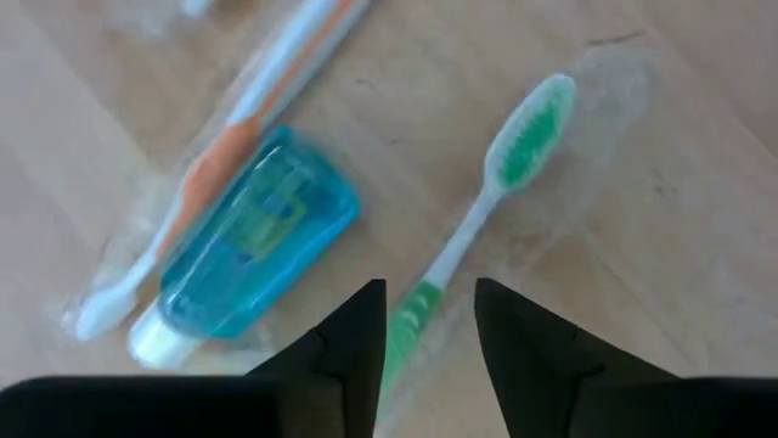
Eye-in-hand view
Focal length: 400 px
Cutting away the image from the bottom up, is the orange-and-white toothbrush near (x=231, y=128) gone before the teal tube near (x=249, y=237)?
no

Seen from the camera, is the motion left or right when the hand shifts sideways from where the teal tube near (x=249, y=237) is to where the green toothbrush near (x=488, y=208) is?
right

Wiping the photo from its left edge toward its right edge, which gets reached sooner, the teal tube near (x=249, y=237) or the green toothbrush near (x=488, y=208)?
the teal tube

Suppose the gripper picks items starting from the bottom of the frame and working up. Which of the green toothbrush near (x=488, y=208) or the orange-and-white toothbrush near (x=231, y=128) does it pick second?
the orange-and-white toothbrush

